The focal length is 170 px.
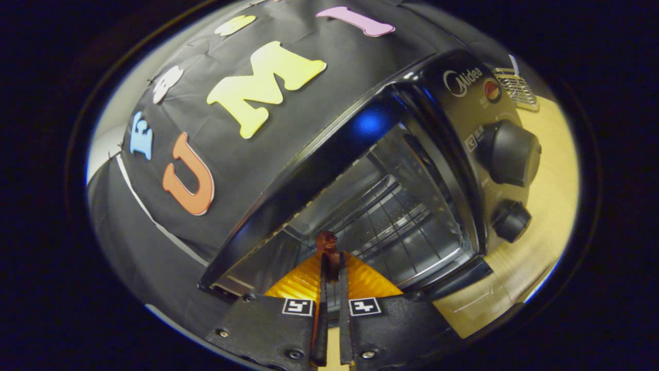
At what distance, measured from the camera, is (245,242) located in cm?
9.3

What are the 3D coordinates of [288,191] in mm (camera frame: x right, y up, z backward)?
(-19, -1, -74)

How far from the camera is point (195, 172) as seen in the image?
1.491 ft

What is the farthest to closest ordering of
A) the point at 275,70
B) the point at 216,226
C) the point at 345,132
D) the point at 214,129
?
1. the point at 216,226
2. the point at 214,129
3. the point at 275,70
4. the point at 345,132

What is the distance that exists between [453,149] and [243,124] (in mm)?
535

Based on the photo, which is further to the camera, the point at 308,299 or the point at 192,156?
the point at 192,156

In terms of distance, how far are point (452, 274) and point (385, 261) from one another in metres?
0.100

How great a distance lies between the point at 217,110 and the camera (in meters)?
0.399

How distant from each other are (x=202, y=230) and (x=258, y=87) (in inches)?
25.62

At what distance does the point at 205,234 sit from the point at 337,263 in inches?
27.10

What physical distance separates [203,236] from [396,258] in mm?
723

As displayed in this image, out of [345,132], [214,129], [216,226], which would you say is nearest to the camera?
[345,132]

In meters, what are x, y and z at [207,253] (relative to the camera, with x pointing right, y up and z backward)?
(-0.560, -0.335, -0.533)

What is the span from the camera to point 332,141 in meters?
0.063

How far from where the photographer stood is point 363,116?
0.190 feet

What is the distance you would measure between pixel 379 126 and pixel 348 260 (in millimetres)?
98

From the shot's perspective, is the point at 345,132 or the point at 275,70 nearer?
the point at 345,132

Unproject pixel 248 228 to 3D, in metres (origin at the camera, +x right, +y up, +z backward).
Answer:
(-0.049, -0.027, -0.086)

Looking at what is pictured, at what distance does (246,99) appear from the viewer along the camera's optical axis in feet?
1.298

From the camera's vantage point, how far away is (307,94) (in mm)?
397

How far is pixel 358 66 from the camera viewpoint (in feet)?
1.160

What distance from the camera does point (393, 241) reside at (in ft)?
0.701

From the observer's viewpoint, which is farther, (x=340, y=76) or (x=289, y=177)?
(x=340, y=76)
